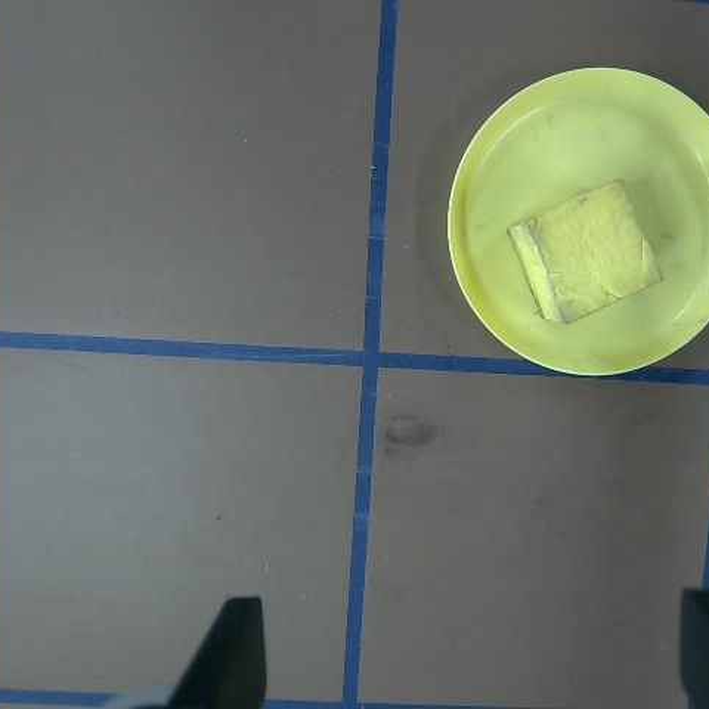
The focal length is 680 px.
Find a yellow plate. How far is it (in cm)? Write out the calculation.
Position in the image: (584, 129)
Endpoints: (597, 68), (597, 374)
Size in the image = 374 − 68 = 306 px
Real size ≈ 18.6 cm
Depth = focal length × real size / size in the image = 680 × 18.6 / 306 = 41.3 cm
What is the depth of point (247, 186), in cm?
42.6
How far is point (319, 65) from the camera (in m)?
0.421
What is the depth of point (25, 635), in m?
0.451
